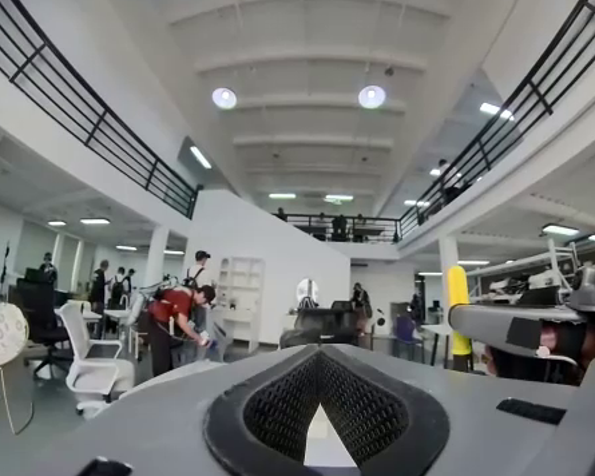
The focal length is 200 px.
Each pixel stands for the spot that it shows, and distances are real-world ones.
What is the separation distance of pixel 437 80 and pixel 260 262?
5.49m

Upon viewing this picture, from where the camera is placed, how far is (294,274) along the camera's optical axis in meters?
4.15

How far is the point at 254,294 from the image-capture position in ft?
13.14

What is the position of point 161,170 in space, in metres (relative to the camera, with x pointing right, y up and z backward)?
(-2.954, 1.470, -3.881)

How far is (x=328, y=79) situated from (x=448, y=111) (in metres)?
2.82

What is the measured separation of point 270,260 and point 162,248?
2293mm

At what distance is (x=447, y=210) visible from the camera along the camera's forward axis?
128.36 inches

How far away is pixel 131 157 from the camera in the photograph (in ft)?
10.03

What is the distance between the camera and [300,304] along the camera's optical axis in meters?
3.83

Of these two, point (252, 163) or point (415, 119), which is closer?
point (415, 119)

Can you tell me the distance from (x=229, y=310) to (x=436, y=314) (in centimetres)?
661.9

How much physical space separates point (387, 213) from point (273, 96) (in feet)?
21.34

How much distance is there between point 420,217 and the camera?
4826 millimetres

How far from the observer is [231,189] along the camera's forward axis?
23.057 feet

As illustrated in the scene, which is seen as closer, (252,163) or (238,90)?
(238,90)

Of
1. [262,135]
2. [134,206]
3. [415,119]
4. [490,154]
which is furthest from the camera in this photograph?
[262,135]

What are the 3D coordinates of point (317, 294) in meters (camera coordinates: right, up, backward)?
(0.406, -1.170, -4.031)

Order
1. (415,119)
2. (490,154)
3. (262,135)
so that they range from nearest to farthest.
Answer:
(490,154)
(415,119)
(262,135)

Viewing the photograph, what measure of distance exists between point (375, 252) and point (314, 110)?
4.29 m

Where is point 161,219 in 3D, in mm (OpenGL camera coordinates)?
(-2791, 386, -3761)

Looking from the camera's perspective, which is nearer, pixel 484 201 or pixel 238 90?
pixel 484 201

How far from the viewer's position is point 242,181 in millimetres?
7406

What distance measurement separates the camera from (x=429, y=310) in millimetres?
5885
